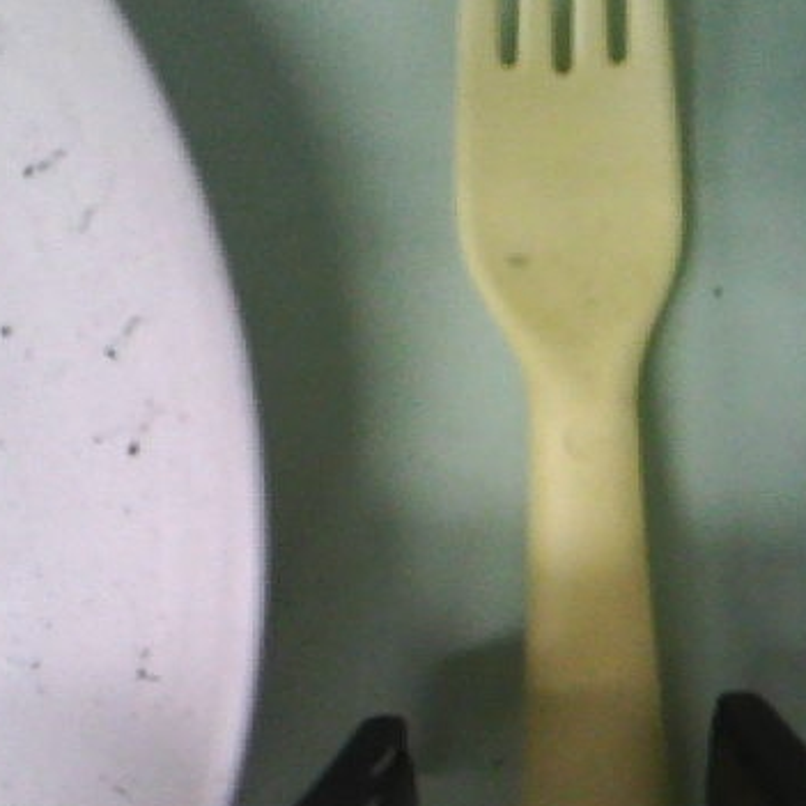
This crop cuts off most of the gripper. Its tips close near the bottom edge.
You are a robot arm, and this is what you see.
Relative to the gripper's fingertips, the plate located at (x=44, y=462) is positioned 2.4 inches to the left, 1.1 inches up and 0.9 inches forward.
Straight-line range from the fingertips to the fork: 2.8 inches.
